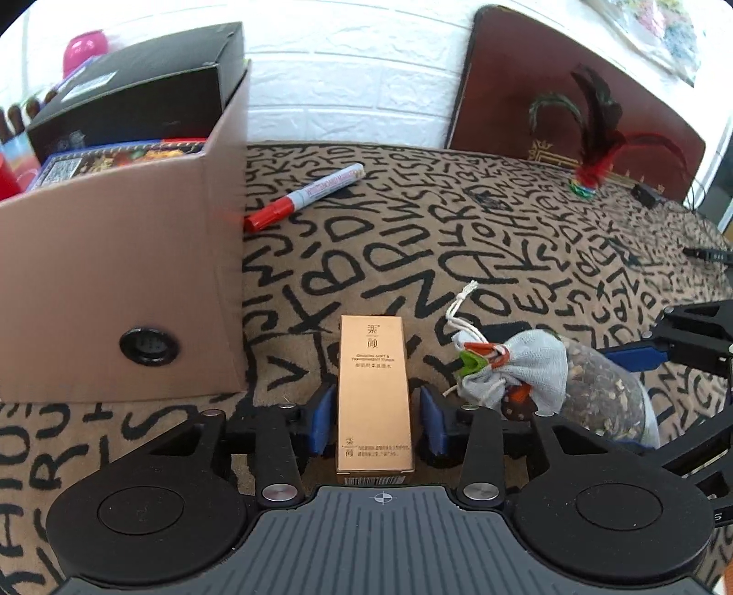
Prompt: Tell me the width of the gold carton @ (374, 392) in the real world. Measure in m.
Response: 0.029 m

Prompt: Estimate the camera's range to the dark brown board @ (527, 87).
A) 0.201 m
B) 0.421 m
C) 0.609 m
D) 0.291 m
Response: B

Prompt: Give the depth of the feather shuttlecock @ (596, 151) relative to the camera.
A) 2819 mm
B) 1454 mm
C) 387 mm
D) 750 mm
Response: C

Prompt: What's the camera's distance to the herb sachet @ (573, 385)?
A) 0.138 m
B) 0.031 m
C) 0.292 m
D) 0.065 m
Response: A

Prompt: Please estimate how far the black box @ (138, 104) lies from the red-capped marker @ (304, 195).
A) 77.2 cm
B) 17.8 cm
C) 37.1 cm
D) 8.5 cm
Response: B

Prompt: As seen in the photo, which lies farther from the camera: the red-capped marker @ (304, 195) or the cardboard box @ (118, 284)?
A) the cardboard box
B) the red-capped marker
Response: B

